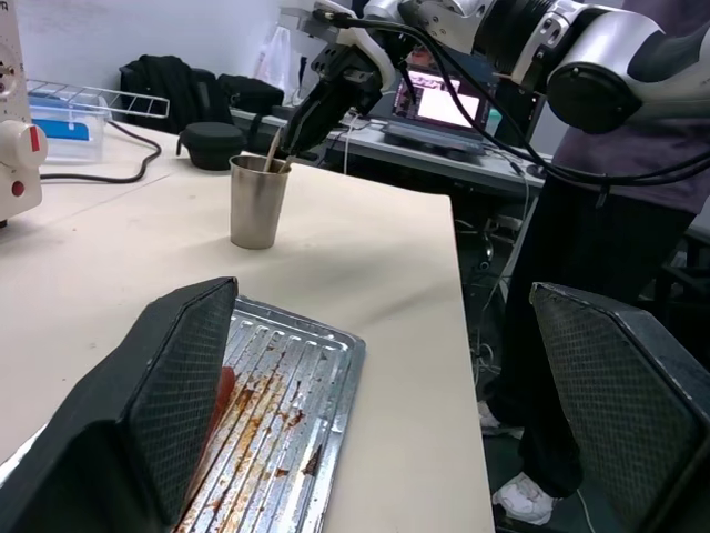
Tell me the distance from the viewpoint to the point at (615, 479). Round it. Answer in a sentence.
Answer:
In this image, the depth of the point at (615, 479) is roughly 0.07 m.
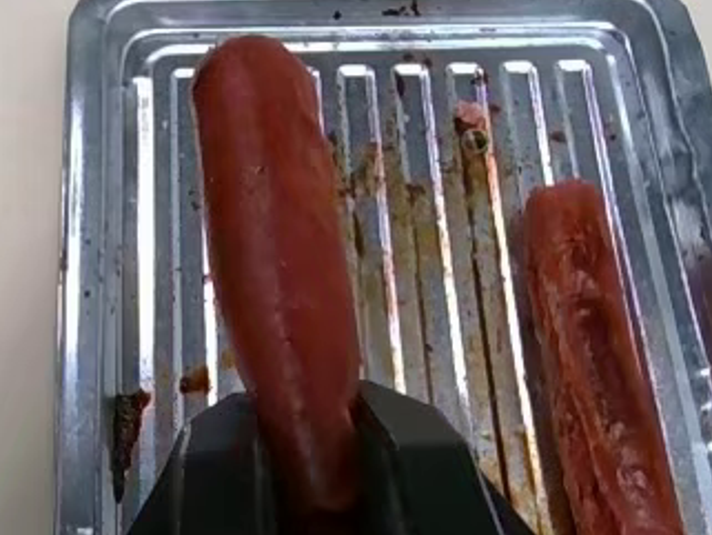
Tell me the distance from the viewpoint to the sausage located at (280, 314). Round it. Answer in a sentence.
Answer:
In this image, the depth of the sausage located at (280, 314) is roughly 0.09 m.
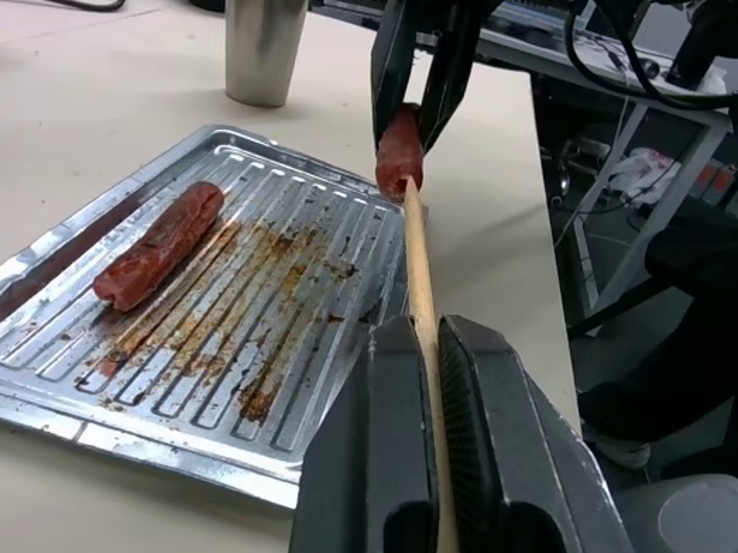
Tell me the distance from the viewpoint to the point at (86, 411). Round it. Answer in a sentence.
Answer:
In this image, the depth of the point at (86, 411) is roughly 0.16 m.
